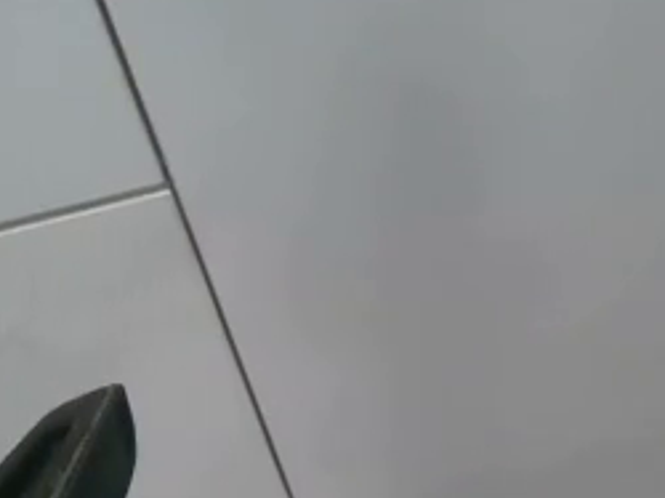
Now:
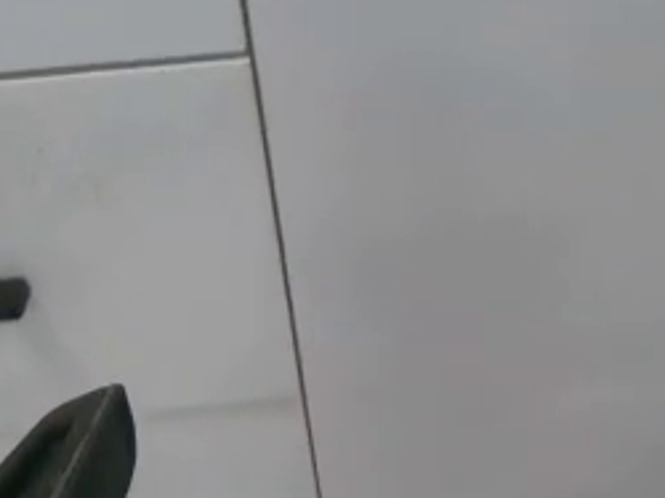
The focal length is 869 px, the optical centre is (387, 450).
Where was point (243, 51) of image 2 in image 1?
[161, 184]
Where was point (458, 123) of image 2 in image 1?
[418, 217]
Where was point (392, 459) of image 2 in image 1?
out of view
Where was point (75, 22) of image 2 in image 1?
out of view
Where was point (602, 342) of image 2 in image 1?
[612, 407]
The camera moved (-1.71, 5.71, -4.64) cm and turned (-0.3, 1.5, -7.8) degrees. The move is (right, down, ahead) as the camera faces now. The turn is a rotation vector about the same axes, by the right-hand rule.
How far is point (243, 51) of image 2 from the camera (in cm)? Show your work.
Match in image 1: (161, 184)
Lens distortion: small
Corrected for the turn = (161, 184) rotated by (0.3, -1.5, 7.8) degrees = (175, 147)
Disparity in y = 147 - 51 = 96 px
Pixels from centre = 147 - 450 = -303 px
Depth = (focal length * move down - pixels from centre * move ahead) / disparity = (869 * 5.71 - (-303) * (-4.64)) / 96 = (4961.99 - 1405.92) / 96 = 3556.07 / 96 = 37.0 cm
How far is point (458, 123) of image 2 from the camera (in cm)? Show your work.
Match in image 1: (418, 217)
Lens distortion: small
Corrected for the turn = (418, 217) rotated by (0.3, -1.5, 7.8) degrees = (427, 217)
Disparity in y = 217 - 123 = 94 px
Pixels from centre = 217 - 450 = -233 px
Depth = (focal length * move down - pixels from centre * move ahead) / disparity = (869 * 5.71 - (-233) * (-4.64)) / 94 = (4961.99 - 1081.12) / 94 = 3880.87 / 94 = 41.3 cm
